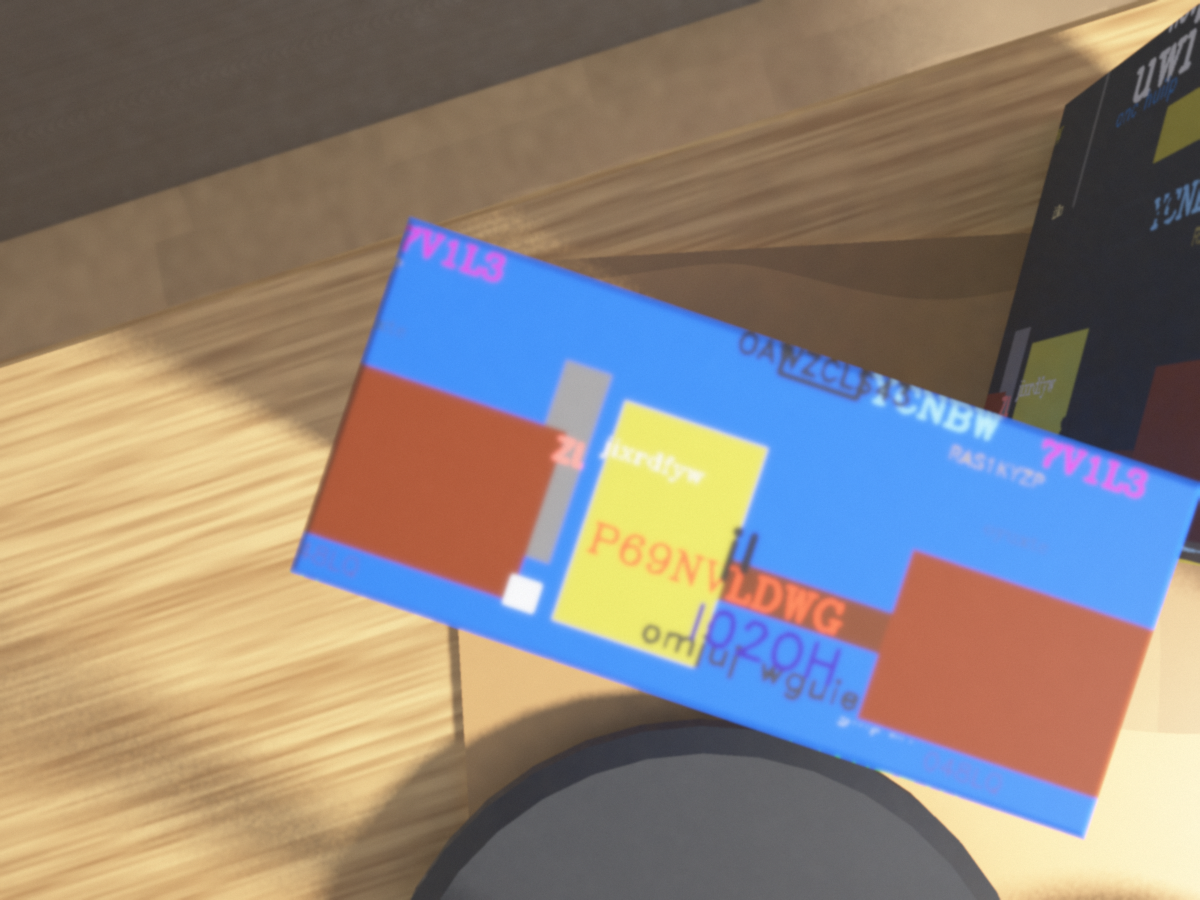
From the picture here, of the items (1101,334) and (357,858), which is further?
(357,858)

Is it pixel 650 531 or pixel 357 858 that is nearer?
pixel 650 531

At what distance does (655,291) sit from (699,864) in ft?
0.43

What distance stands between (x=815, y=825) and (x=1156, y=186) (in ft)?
0.49

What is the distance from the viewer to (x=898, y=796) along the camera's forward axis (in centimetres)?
28.4

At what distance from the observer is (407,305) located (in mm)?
136

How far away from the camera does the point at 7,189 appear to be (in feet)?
3.39

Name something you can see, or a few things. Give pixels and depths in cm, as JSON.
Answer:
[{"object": "box", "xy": [746, 528], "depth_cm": 13.6}]

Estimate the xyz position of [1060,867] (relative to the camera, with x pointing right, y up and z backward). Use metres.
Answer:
(0.108, -0.098, -0.298)

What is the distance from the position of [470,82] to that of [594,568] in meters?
1.06

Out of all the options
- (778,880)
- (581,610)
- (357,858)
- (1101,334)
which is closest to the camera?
(581,610)

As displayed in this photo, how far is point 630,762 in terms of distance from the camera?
0.28m

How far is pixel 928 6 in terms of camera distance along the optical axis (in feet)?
3.82

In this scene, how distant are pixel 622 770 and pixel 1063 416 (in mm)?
120

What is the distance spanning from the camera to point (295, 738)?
301 mm

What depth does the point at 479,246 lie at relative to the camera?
0.14 meters

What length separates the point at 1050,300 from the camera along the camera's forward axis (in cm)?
27.0

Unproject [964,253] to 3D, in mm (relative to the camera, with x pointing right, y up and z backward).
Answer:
(86, 46, -299)
